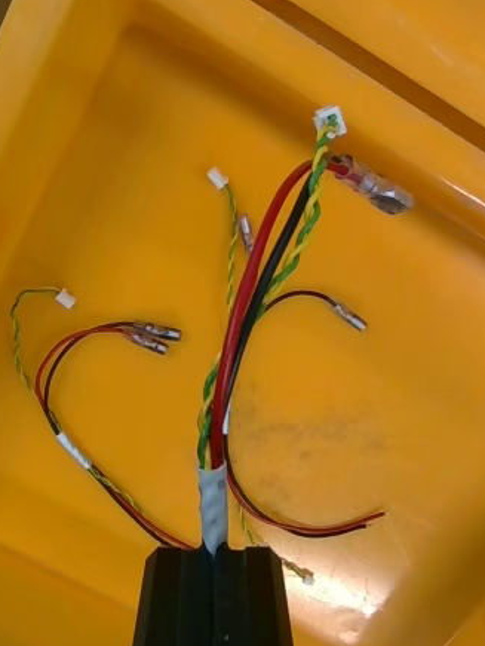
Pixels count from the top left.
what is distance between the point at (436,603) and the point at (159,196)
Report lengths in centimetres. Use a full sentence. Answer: The real-world distance between the point at (436,603) and the point at (159,196) is approximately 26 cm.
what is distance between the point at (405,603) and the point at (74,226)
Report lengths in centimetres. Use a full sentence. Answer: The real-world distance between the point at (405,603) and the point at (74,226) is approximately 26 cm.
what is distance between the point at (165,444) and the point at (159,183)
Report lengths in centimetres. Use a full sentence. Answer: The real-world distance between the point at (165,444) and the point at (159,183) is approximately 13 cm.
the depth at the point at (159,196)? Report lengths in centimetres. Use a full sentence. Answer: From the look of it, the point at (159,196) is 25 cm from the camera.
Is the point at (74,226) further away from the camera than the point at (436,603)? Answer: no
